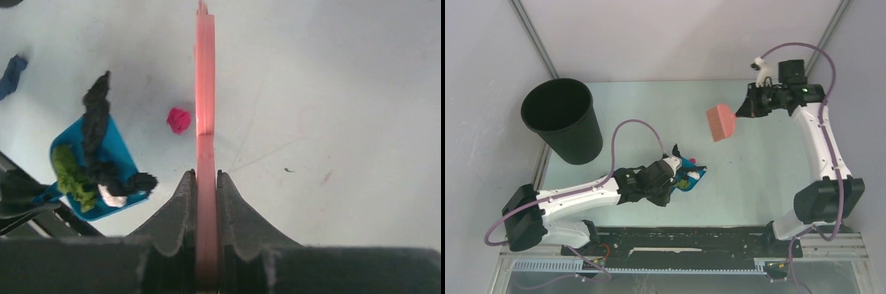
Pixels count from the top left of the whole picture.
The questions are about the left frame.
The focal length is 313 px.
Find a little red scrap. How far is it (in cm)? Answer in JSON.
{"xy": [178, 120], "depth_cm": 44.0}
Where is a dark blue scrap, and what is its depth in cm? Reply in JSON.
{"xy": [4, 82], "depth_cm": 55.4}
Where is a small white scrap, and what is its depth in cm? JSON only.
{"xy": [115, 198], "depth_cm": 36.1}
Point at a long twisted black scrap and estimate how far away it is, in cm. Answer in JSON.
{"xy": [97, 124], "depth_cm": 35.5}
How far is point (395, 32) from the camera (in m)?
0.340
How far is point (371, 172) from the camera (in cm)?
35.9
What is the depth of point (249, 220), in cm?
9.0
